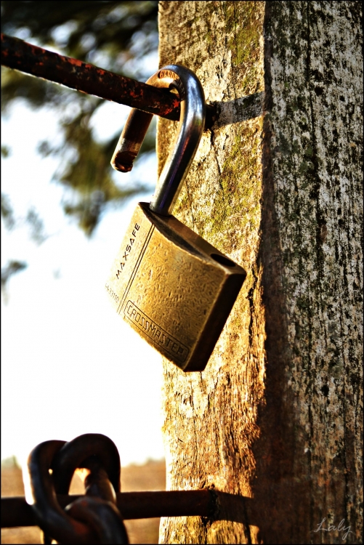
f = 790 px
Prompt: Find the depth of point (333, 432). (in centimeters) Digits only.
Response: 22.0

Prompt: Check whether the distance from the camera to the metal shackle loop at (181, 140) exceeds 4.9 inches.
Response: yes

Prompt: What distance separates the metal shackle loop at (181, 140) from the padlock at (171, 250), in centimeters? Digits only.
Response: 3.4

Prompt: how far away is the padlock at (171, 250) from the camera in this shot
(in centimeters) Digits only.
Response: 21.7

